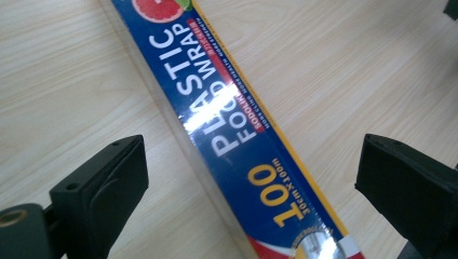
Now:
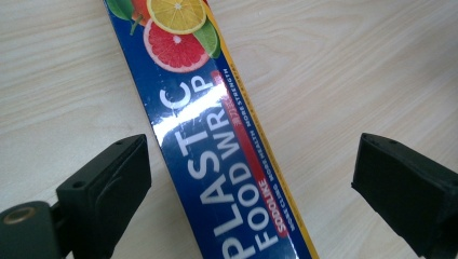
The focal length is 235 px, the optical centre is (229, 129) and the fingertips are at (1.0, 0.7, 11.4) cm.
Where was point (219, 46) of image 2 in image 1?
[191, 3]
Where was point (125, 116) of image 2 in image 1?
[126, 80]
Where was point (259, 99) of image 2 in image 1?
[238, 58]
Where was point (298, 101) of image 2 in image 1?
[271, 58]
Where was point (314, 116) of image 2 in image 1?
[287, 68]
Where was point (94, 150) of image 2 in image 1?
[104, 109]
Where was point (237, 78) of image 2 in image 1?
[208, 24]
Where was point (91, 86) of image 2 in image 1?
[95, 61]
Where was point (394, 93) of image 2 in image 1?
[355, 45]
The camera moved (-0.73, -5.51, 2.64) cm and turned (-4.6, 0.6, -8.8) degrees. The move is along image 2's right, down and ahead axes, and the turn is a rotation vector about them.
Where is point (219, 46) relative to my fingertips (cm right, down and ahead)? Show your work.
Same point in image 1: (191, 3)
Lens distortion: small
Corrected for the turn = (191, 3) rotated by (4.6, -0.6, 8.8) degrees = (209, -27)
Disparity in y = -27 - 46 = -73 px
Pixels from centre = -27 - 129 = -156 px
Depth = (focal length * move down - pixels from centre * move ahead) / disparity = (235 * (-5.51) - (-156) * 2.64) / (-73) = (-1294.85 - (-411.84)) / (-73) = -883.01 / (-73) = 12.1 cm
Right of the camera = (x - centre x) * depth / focal length = (219 - 229) * 12.1 / 235 = -0.5 cm
Down from the camera = (y - centre y) * depth / focal length = (46 - 129) * 12.1 / 235 = -4.3 cm
From the fingertips = (right, down, depth) - fingertips = (-0.5, -4.3, 12.1) - (1.0, 0.7, 11.4) = (-1.5, -5.0, 0.7) cm
Is that point where the fingertips would close? no
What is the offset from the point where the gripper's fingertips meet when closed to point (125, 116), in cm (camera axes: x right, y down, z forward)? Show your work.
Same point in image 1: (126, 80)
Lens distortion: small
Corrected for the turn = (126, 80) rotated by (4.6, -0.6, 8.8) degrees = (131, 44)
Disparity in y = 44 - 116 = -72 px
Pixels from centre = 44 - 129 = -85 px
Depth = (focal length * move down - pixels from centre * move ahead) / disparity = (235 * (-5.51) - (-85) * 2.64) / (-72) = (-1294.85 - (-224.4)) / (-72) = -1070.45 / (-72) = 14.9 cm
Right of the camera = (x - centre x) * depth / focal length = (125 - 229) * 14.9 / 235 = -6.6 cm
Down from the camera = (y - centre y) * depth / focal length = (116 - 129) * 14.9 / 235 = -0.8 cm
From the fingertips = (right, down, depth) - fingertips = (-6.6, -0.8, 14.9) - (1.0, 0.7, 11.4) = (-7.6, -1.5, 3.5) cm
Is that point where the fingertips would close? no
